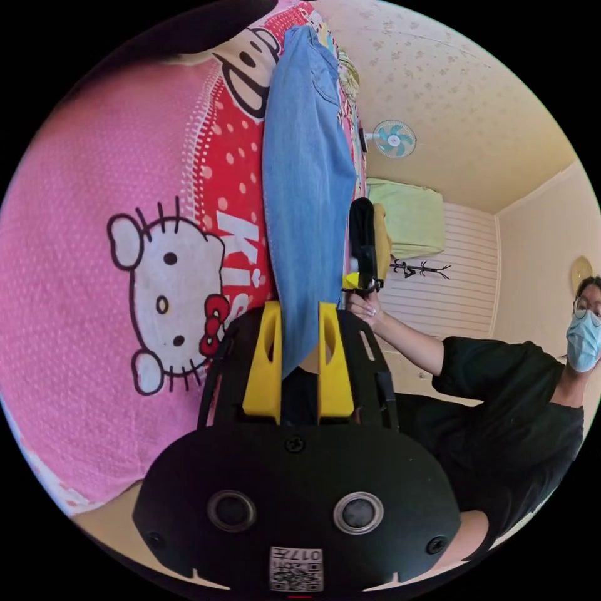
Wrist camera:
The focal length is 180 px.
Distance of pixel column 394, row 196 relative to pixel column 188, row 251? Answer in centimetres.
299.9 centimetres
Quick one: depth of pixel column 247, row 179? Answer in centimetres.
11.8 centimetres
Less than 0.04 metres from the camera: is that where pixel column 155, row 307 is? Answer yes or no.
no
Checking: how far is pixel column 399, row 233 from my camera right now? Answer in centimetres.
225.6 centimetres
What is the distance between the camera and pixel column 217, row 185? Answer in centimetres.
9.3 centimetres
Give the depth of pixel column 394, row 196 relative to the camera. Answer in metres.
2.140 metres
